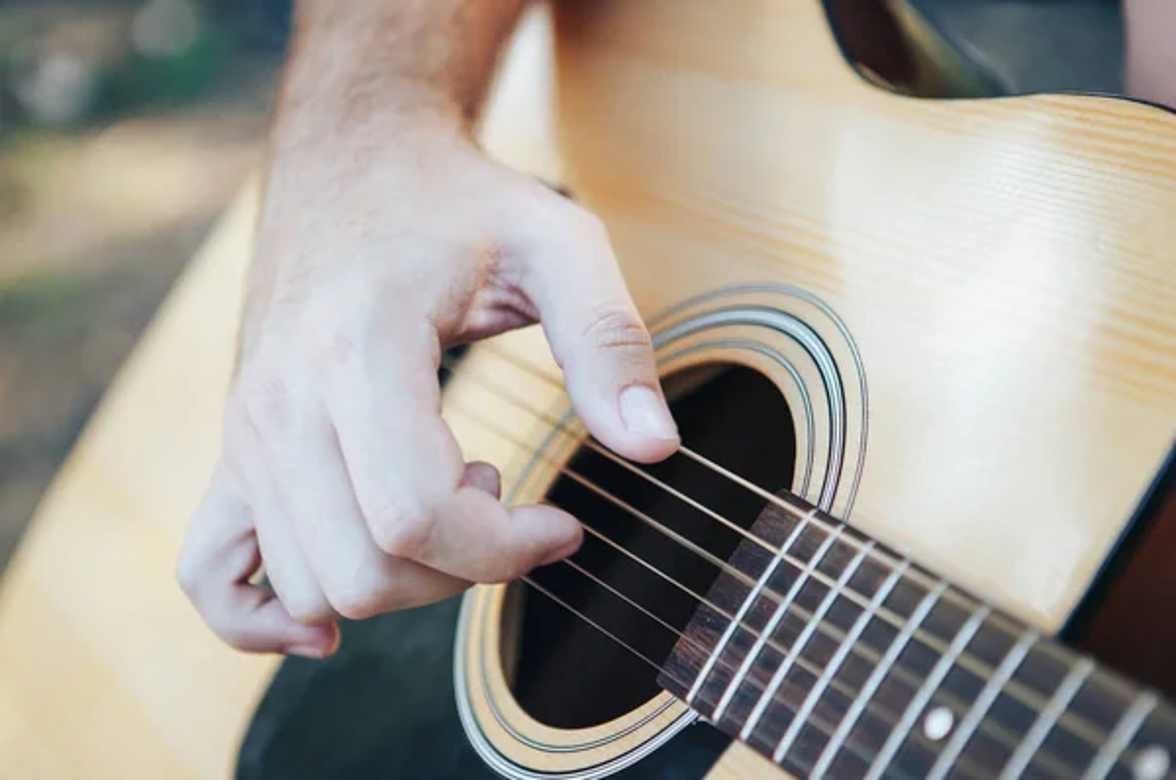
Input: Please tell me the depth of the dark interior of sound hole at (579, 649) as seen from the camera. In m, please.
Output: 0.374
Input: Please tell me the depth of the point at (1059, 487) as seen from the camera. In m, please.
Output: 0.316
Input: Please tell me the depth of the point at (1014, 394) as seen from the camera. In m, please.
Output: 0.329
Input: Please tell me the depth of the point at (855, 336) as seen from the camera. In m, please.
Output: 0.353
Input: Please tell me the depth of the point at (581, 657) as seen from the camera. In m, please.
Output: 0.372
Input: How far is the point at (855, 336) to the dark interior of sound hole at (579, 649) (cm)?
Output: 10.1
